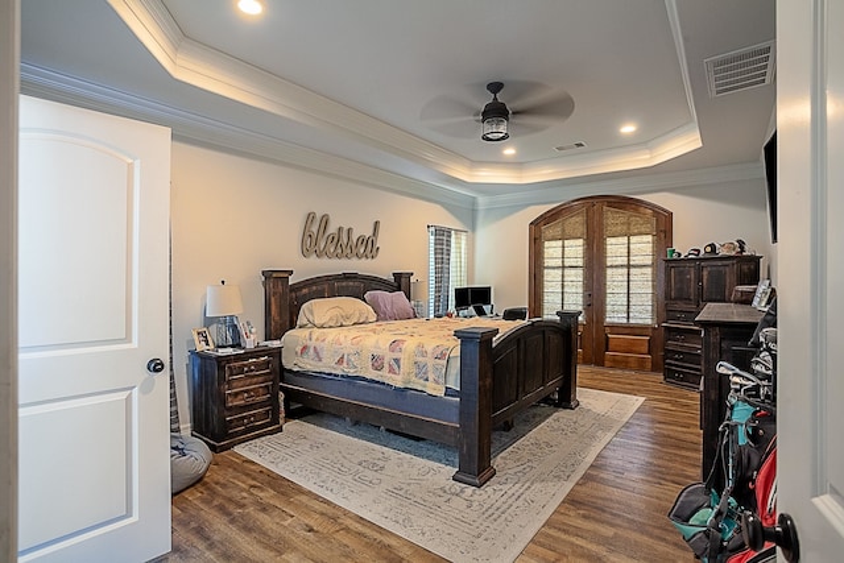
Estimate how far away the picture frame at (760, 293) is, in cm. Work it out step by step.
Edge pixels: (766, 279), (758, 309)
Real size ≈ 23.9 cm
Apparent size = √((766 − 758)² + (309 − 279)²) = 31 px
Focal length ≈ 450 px
Depth = focal length × real size ÷ apparent size = 450 × 23.9 ÷ 31 = 346.9 cm
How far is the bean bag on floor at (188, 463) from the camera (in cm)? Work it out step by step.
Edge pixels: (173, 432), (173, 495)
Real size ≈ 40.9 cm
Apparent size = 495 − 432 = 63 px
Depth = focal length × real size ÷ apparent size = 450 × 40.9 ÷ 63 = 292.1 cm
